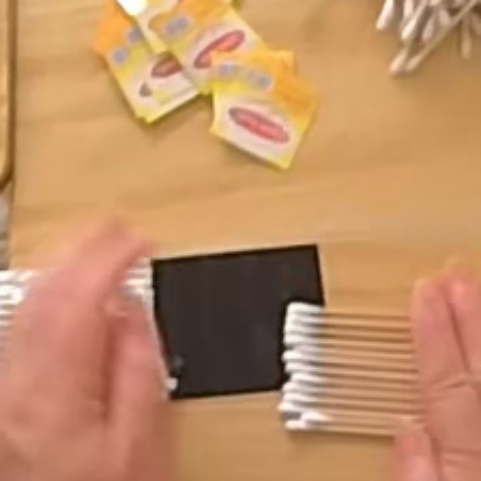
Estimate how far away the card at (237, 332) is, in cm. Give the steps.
Edges: (152, 301), (324, 301)
True span ≈ 7.2 cm
Apparent span = 324 − 152 = 172 px
Focal length ≈ 1210 px
Depth = focal length × true span / apparent span = 1210 × 7.2 / 172 = 50.7 cm
